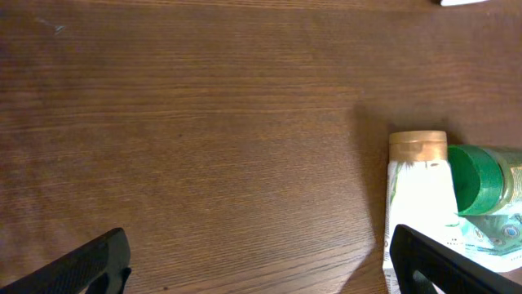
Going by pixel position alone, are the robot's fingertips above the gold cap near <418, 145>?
no

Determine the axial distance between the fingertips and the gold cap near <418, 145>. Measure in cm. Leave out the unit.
14.6

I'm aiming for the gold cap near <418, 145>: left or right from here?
right

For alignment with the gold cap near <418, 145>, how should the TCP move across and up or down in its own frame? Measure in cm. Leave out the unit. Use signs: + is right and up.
14.3, -3.2

